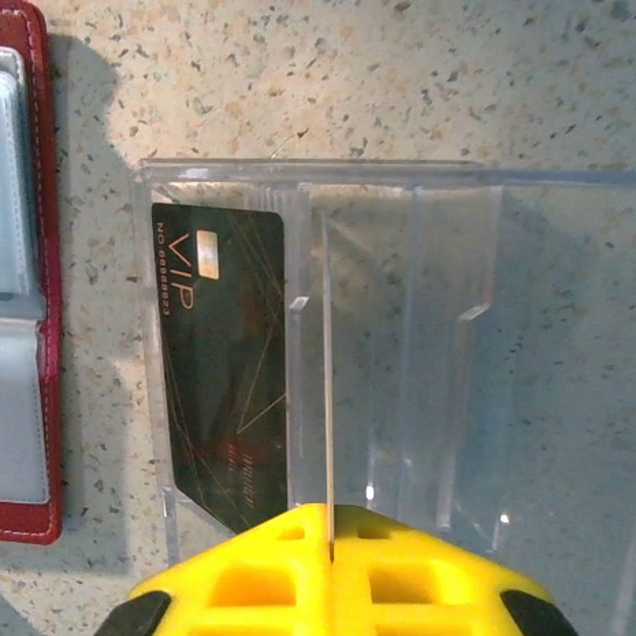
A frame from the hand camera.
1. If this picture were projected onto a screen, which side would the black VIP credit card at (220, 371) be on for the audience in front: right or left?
left
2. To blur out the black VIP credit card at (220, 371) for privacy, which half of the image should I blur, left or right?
left
